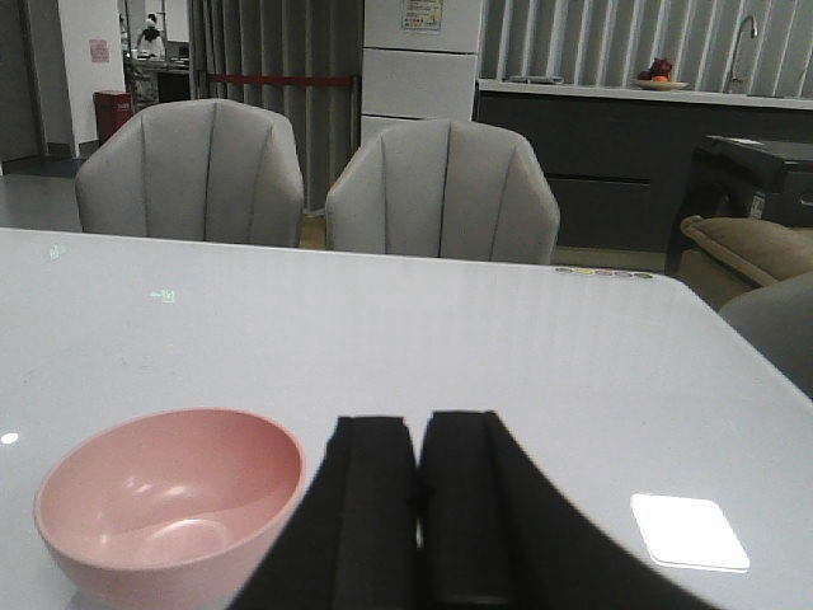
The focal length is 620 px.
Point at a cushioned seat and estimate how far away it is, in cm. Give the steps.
Location: (198, 170)
Endpoints: (86, 161), (301, 176)
Size in the image = sqrt((301 - 86)^2 + (176 - 161)^2) = 216 px
Physical size ≈ 44.3 cm
Depth = focal length * physical size / size in the image = 620 * 44.3 / 216 = 127.2 cm
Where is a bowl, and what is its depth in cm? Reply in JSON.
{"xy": [165, 508], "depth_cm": 37.0}
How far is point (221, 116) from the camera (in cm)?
138.1
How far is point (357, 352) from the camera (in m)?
0.625
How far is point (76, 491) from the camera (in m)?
0.338
